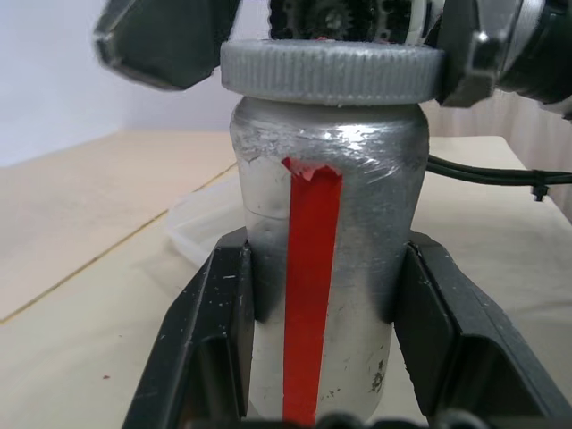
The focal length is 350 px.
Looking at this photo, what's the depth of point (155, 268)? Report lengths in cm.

roughly 28.0 cm

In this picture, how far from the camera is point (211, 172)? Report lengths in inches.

roughly 19.5 in

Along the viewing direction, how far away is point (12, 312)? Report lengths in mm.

roughly 239 mm

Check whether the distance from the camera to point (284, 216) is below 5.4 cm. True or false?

false

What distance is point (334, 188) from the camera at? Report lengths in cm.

roughly 6.4 cm

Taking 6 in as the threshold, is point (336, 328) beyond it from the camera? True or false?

false

